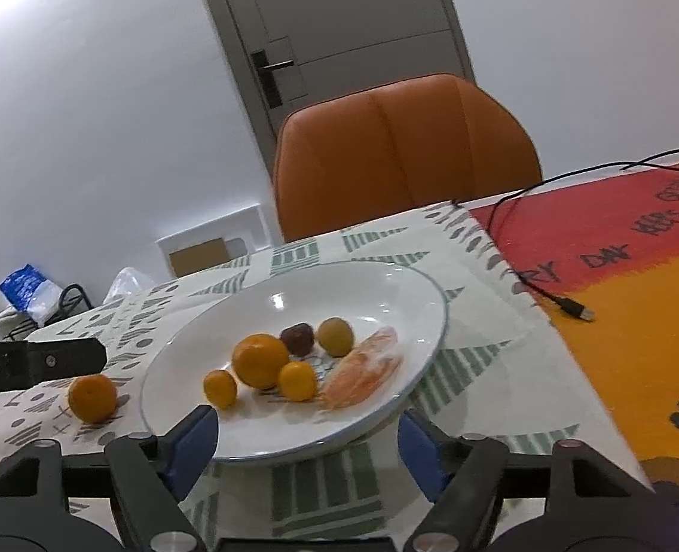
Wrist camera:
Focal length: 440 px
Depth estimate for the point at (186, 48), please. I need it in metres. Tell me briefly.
Its depth is about 1.48 meters.

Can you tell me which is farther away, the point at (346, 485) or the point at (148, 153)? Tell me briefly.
The point at (148, 153), it's more distant.

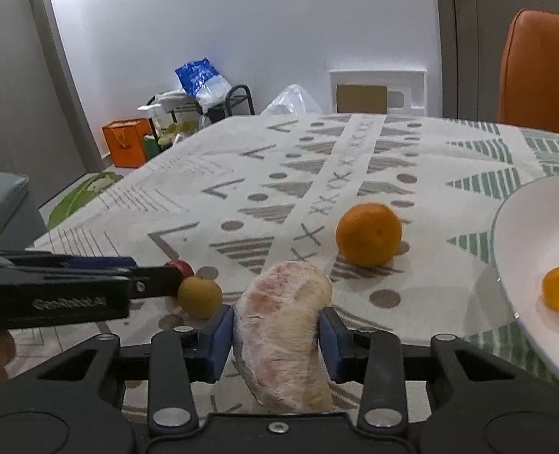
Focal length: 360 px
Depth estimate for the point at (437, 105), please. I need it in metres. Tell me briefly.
Its depth is about 1.44 meters.

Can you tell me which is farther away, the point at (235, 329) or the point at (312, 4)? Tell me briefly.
The point at (312, 4), it's more distant.

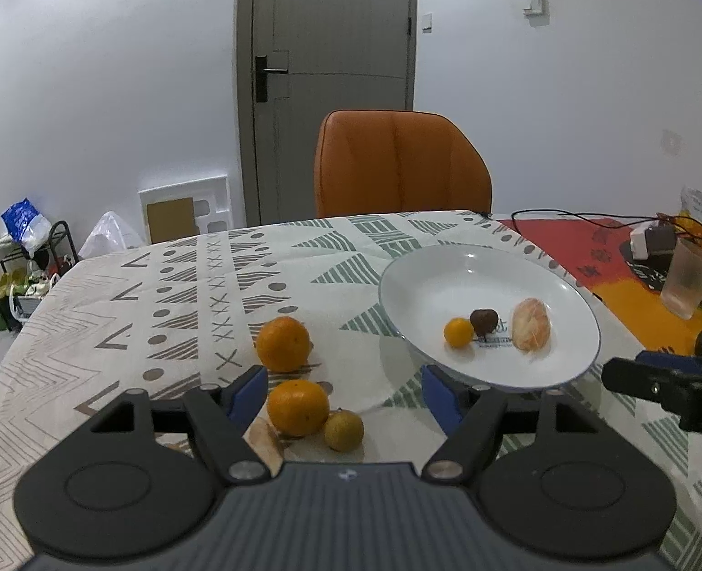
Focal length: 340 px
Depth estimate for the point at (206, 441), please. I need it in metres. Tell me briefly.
Its depth is about 0.06 meters.

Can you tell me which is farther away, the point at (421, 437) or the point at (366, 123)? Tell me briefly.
The point at (366, 123), it's more distant.

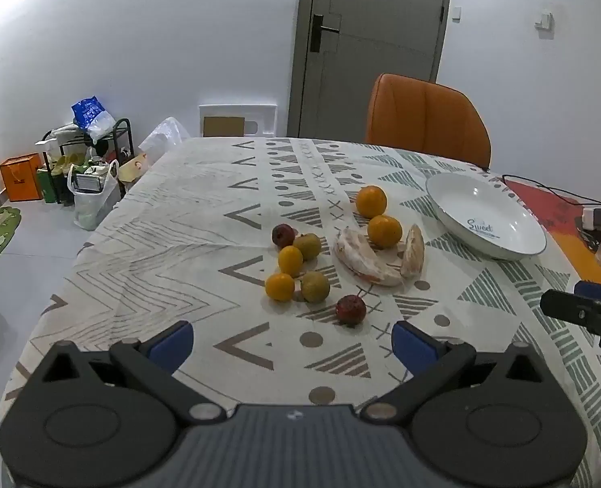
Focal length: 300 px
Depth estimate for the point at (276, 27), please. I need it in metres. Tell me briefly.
Its depth is about 1.33 meters.

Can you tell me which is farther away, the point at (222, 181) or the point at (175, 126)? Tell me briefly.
The point at (175, 126), it's more distant.

